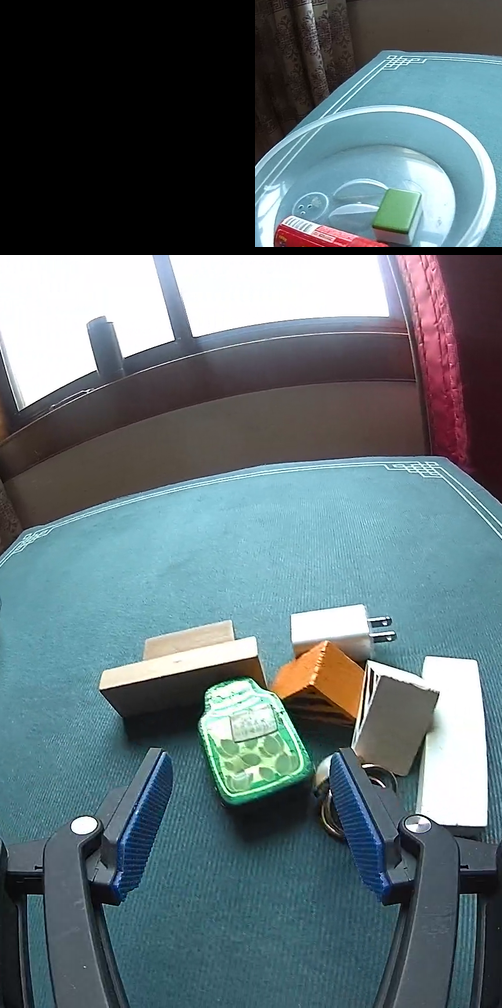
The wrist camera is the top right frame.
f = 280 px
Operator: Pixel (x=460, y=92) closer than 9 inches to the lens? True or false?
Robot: false
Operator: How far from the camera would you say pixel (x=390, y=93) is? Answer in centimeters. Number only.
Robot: 41.5
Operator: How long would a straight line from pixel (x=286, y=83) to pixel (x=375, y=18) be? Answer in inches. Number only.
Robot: 13.3
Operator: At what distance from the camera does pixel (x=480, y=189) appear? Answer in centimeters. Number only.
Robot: 18.2
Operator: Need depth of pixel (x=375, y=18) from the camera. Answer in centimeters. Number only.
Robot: 80.7
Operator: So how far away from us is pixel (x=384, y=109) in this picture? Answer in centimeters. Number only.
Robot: 29.8
